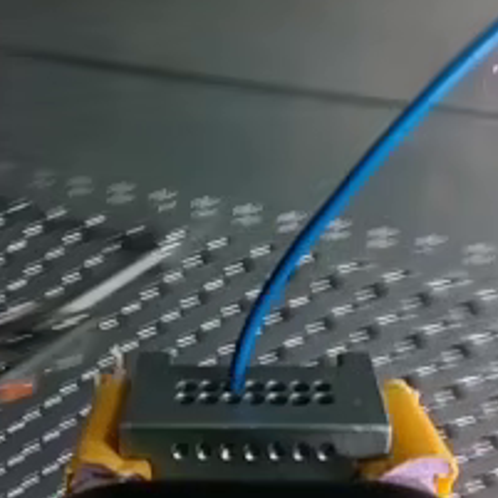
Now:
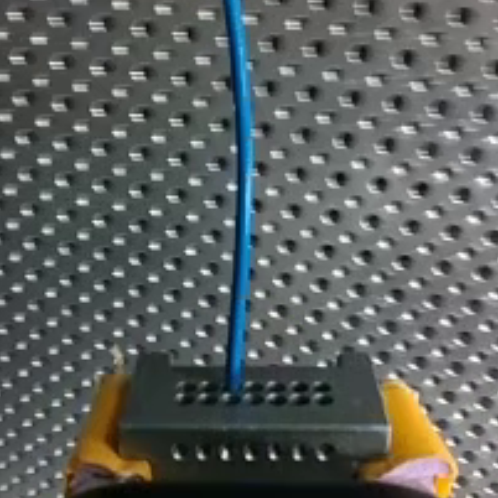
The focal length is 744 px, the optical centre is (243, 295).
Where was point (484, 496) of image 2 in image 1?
out of view
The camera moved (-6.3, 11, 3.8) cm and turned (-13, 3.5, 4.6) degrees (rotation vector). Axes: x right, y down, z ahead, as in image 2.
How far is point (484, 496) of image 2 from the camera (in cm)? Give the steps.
In image 1: out of view, so can't triangulate
Depth by eye ~ 45.3 cm
